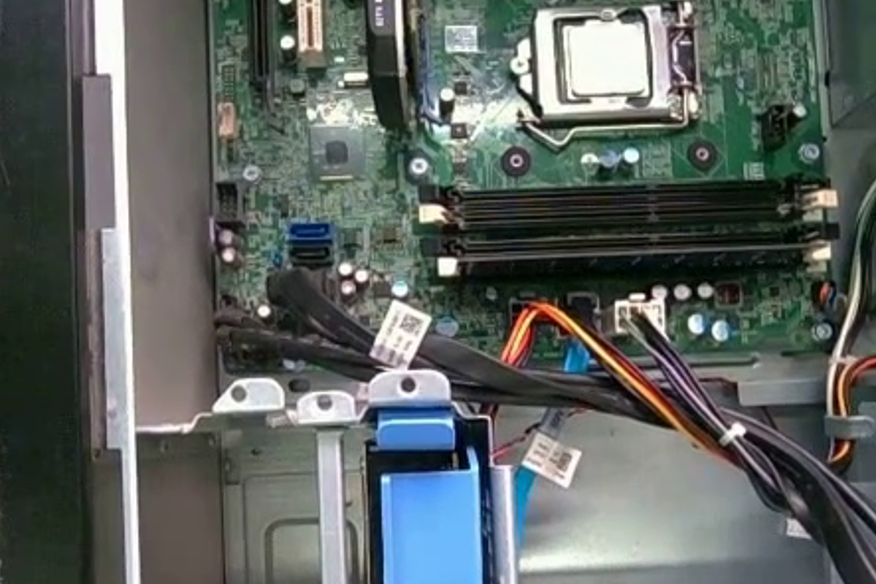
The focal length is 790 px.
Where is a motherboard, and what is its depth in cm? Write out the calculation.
Location: (558, 127)
Edges: (214, 131), (821, 131)
Span in the image = 821 - 214 = 607 px
Actual span ≈ 24.4 cm
Depth = focal length · actual span / span in the image = 790 · 24.4 / 607 = 31.8 cm
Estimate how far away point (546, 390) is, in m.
0.247
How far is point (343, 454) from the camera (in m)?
0.173
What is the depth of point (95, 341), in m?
0.154
